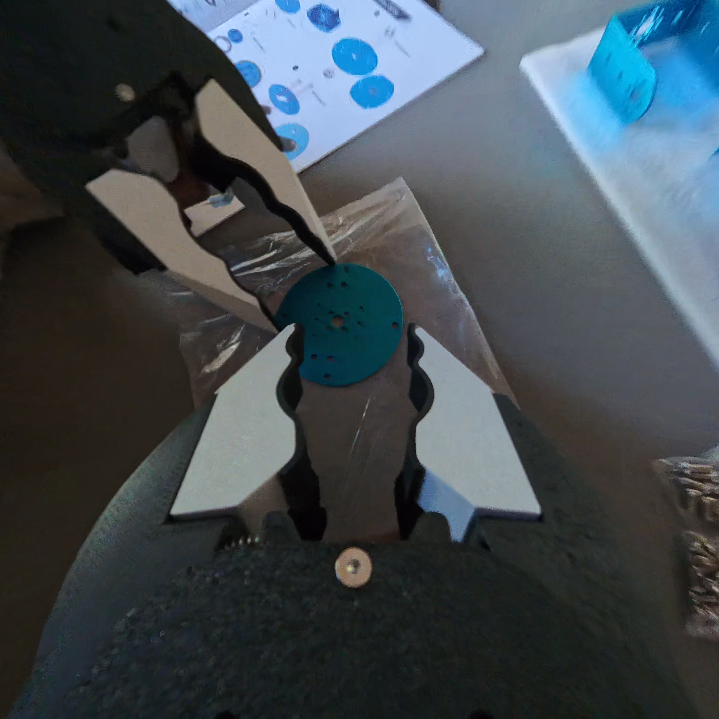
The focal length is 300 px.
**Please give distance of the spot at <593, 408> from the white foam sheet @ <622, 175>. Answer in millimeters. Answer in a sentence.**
I'd say 144 millimetres.

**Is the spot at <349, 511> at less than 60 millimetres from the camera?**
Nope

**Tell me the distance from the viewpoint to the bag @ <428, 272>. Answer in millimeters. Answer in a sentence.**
That's 187 millimetres.

